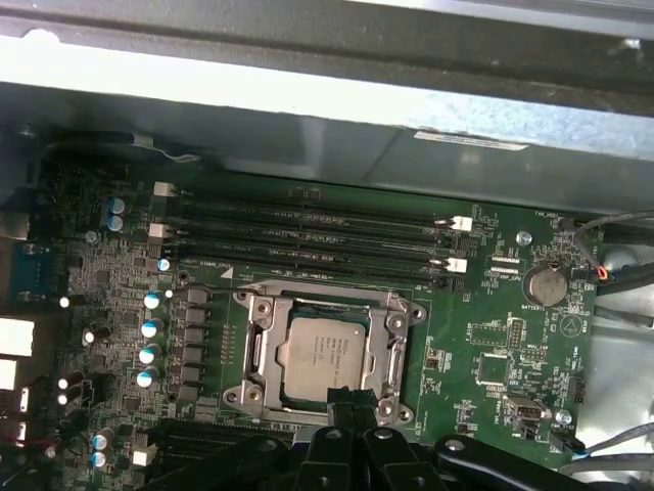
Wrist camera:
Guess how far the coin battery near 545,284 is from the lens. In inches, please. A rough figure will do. Depth: 8 inches.
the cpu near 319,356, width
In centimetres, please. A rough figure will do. I'd put it at 4 centimetres.
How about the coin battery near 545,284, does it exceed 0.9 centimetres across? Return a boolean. True
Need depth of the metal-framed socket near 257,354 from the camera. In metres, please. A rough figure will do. That's 0.21 metres.
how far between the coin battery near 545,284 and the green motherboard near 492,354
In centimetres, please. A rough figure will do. Around 5 centimetres, point to point.
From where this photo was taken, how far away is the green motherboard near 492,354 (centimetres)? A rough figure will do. 22 centimetres, roughly.
